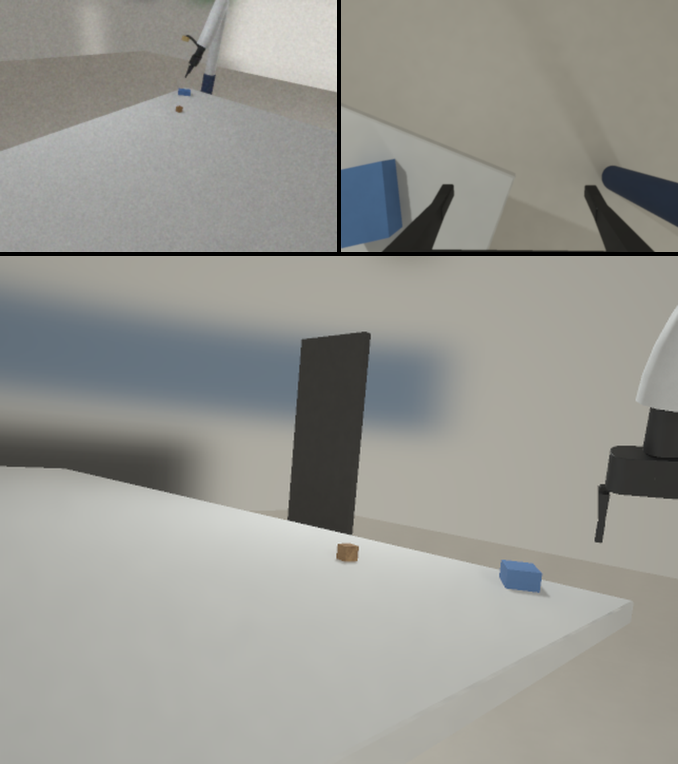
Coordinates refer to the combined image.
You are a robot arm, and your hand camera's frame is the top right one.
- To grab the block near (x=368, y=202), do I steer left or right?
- Left
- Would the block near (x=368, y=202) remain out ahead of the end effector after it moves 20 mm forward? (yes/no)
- Yes
